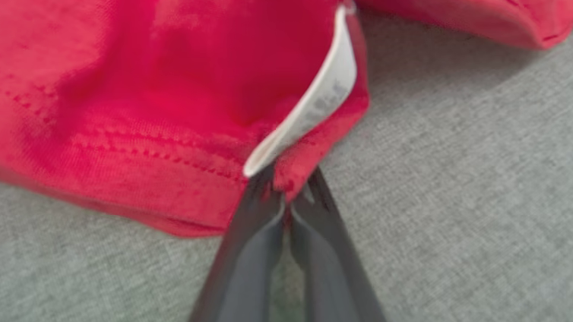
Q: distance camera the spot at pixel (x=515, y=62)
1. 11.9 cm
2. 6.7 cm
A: 1.
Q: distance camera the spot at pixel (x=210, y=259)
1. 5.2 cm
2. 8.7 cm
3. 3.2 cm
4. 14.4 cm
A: 2.
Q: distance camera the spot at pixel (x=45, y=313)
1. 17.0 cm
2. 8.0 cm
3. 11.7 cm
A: 2.
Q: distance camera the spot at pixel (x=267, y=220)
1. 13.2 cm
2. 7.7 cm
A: 2.
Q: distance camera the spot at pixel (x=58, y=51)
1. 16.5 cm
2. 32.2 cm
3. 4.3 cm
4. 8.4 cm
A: 4.
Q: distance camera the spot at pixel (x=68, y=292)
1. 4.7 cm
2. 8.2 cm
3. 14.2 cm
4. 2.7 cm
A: 2.
